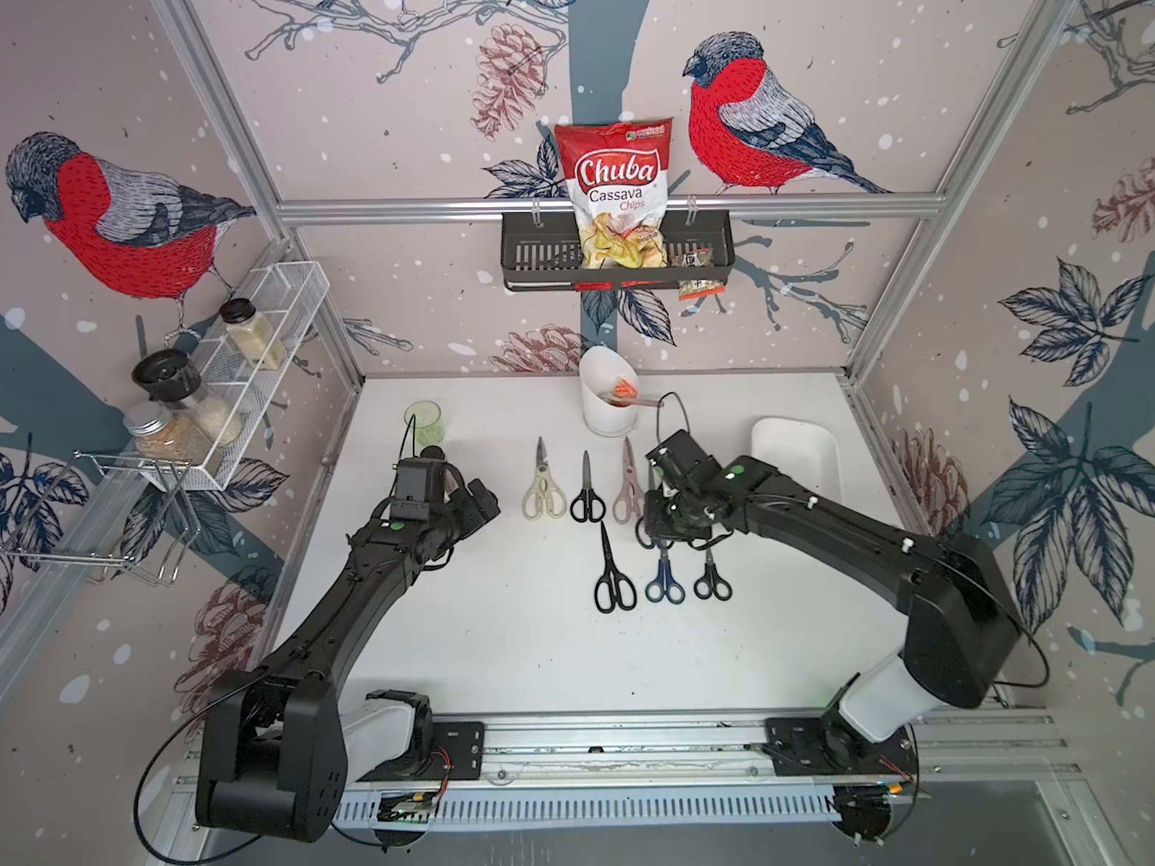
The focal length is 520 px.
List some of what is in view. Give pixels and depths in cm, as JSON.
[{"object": "small black scissors", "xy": [589, 506], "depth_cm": 100.2}, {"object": "small snack packet", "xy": [689, 289], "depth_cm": 91.1}, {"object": "white utensil holder cup", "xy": [610, 388], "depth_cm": 112.9}, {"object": "orange utensil in cup", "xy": [624, 393], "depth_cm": 109.6}]
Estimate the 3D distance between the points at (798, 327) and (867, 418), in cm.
26.3
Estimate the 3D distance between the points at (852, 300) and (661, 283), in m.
0.525
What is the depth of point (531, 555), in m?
0.933
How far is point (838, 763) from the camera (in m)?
0.716
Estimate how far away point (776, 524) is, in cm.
56.3
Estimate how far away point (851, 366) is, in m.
1.249
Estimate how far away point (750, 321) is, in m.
1.198
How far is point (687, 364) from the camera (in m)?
1.264
